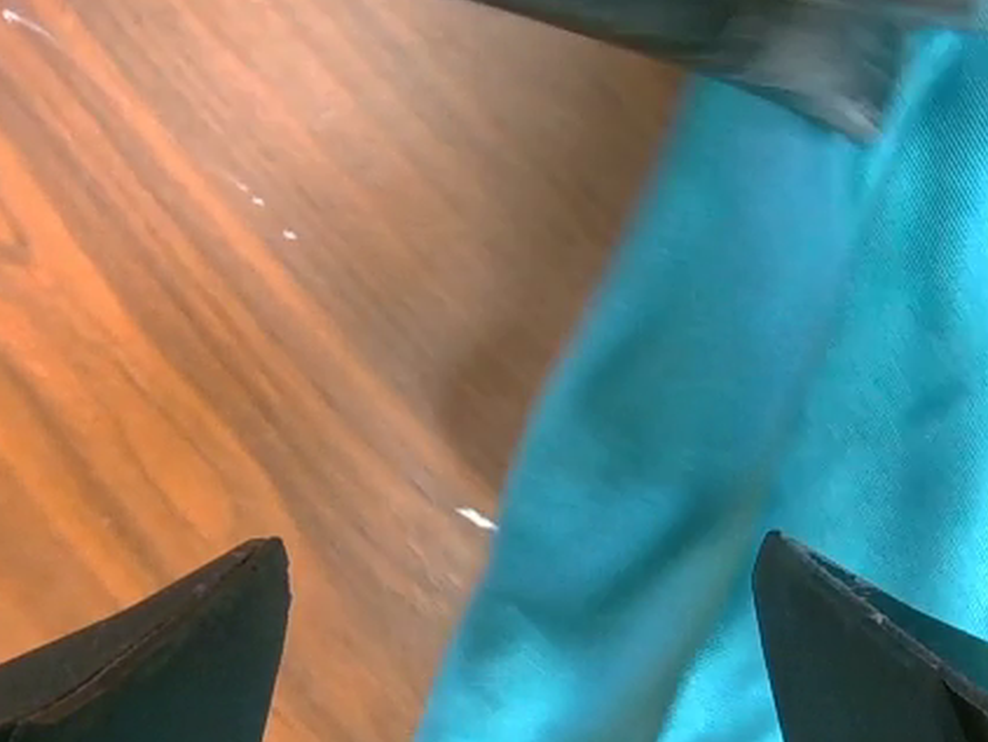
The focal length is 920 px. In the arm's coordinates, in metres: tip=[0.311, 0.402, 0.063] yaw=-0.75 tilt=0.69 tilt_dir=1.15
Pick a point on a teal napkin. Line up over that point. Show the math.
Teal napkin: pixel (947, 352)
Where the gripper would land: (571, 493)
Offset right in the picture ≈ 0.069 m
Offset up in the picture ≈ 0.030 m
Picture right, in the arm's axes = (cos(yaw), sin(yaw)) = (cos(-0.75), sin(-0.75)) = (0.732, -0.682)
Picture up, in the arm's axes = (-sin(yaw), cos(yaw)) = (0.682, 0.732)
Move = offset right * picture right + offset up * picture up = 0.069 * (0.732, -0.682) + 0.030 * (0.682, 0.732) = (0.071, -0.025) m
New position = tip + move = (0.311, 0.402) + (0.071, -0.025) = (0.382, 0.377) m
Length of the move = sqrt(0.071^2 + (-0.025)^2) = 0.075 m
Lined up to begin with (within 0.02 m)? 0.075 >= 0.02, so no
